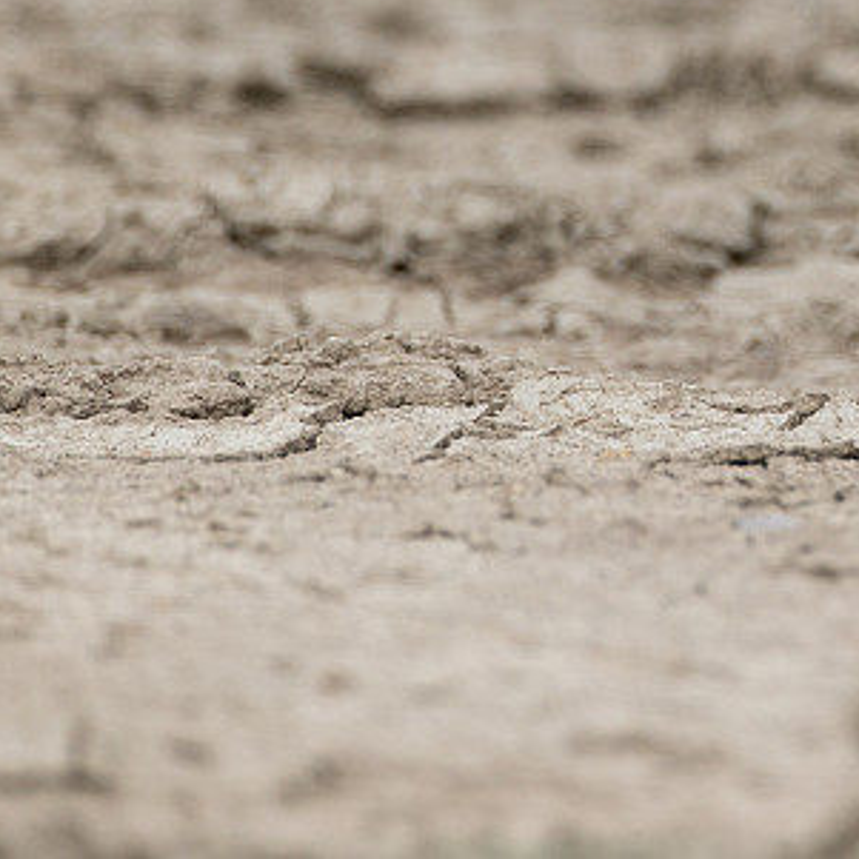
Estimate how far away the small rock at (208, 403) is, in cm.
856.2
